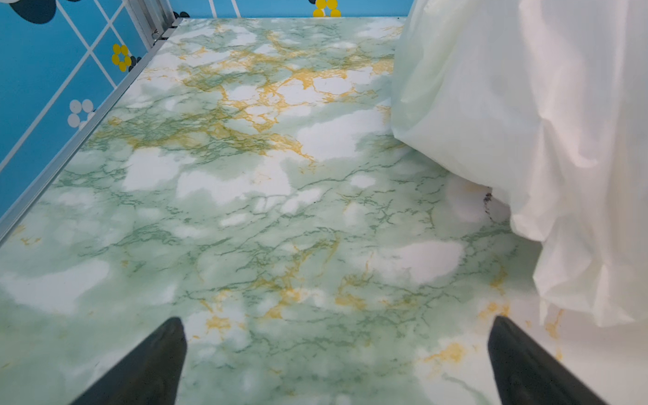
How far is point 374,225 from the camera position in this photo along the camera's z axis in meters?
0.202

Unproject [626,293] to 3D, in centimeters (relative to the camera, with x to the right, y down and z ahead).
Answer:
(11.3, 3.1, 11.7)

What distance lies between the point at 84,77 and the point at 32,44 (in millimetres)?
55

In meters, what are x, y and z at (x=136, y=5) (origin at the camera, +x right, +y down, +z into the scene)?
(-0.241, -0.238, 0.378)

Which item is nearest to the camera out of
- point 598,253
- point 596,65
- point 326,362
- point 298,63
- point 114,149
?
point 596,65

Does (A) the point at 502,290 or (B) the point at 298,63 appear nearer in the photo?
(A) the point at 502,290

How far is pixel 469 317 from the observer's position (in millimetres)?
170

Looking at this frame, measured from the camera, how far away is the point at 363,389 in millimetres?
158

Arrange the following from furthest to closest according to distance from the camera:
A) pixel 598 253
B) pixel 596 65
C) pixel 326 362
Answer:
pixel 326 362
pixel 598 253
pixel 596 65

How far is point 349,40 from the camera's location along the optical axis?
324 mm

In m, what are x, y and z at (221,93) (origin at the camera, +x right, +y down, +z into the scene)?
(-0.096, -0.098, 0.287)

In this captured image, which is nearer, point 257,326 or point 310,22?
point 257,326

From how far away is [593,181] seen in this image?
92mm

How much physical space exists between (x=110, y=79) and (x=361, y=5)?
0.325 meters

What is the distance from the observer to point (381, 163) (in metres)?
0.228

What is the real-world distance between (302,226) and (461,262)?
3.83 inches

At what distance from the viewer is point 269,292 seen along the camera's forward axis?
0.606ft

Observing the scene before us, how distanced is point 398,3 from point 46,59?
39.1 centimetres

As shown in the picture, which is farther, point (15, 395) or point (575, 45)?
point (15, 395)

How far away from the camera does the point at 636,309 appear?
120 millimetres

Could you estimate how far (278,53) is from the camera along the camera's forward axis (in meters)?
0.318

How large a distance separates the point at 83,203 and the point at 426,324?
0.239 m

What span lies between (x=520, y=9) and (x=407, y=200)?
13.2 cm
